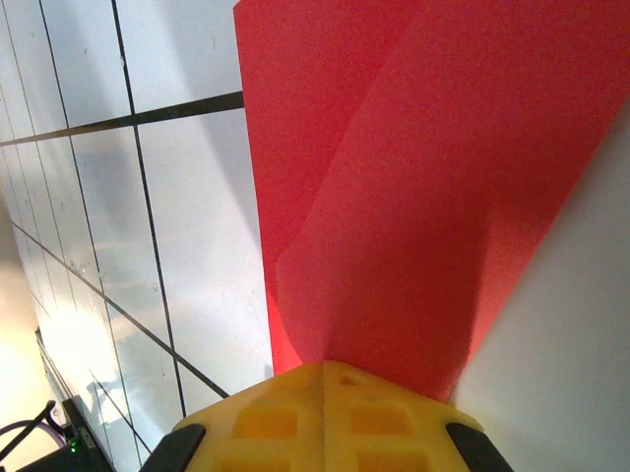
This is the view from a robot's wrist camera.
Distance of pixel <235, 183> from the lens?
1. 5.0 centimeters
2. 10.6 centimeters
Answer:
2.
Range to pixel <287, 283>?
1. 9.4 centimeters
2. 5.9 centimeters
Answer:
1.
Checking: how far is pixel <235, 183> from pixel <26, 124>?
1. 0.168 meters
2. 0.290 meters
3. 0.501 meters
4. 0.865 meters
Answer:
2.
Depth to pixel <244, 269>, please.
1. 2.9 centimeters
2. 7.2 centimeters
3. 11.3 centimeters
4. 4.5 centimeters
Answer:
3.
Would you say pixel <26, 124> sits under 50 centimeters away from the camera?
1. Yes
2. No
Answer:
1.
